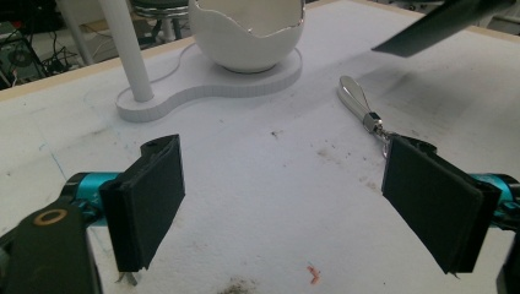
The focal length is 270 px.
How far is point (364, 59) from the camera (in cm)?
39.5
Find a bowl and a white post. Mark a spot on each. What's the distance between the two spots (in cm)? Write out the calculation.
Bowl: pixel (245, 31), depth ≈ 26.6 cm
White post: pixel (136, 74), depth ≈ 26.3 cm
Difference in the image plane ≈ 11.7 cm
Depth difference = 26.6 - 26.3 = 0.3 cm
Total distance = √(difference in the image plane² + depth difference²) = √(11.7² + 0.3²) = 11.7 cm
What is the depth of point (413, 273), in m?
0.17
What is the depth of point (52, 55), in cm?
170.1
